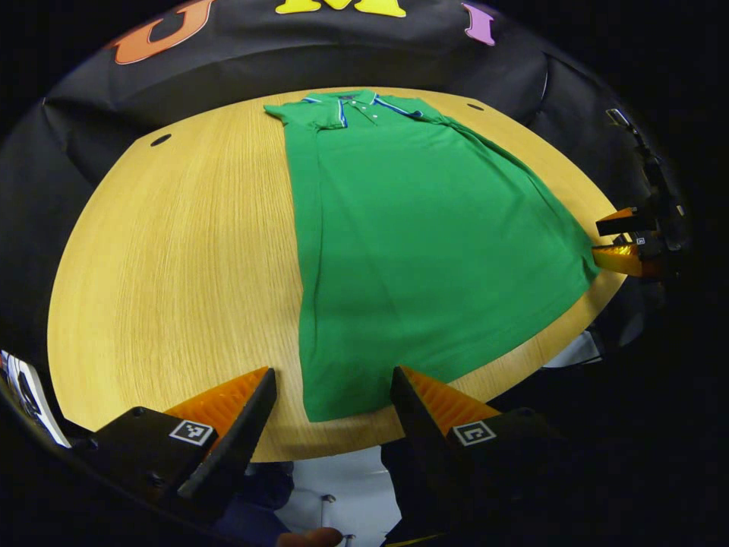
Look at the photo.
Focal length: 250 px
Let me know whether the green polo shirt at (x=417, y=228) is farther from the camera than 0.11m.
yes
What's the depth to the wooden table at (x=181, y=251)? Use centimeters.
The camera is 16.9cm from the wooden table at (x=181, y=251).
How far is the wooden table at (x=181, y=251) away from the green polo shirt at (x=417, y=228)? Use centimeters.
Somewhere around 20.8cm.
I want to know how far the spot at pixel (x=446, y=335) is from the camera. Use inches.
Looks like 6.0in.
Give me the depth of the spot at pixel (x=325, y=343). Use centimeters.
Maybe 14.4cm.
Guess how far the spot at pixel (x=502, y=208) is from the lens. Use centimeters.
Roughly 22.5cm.
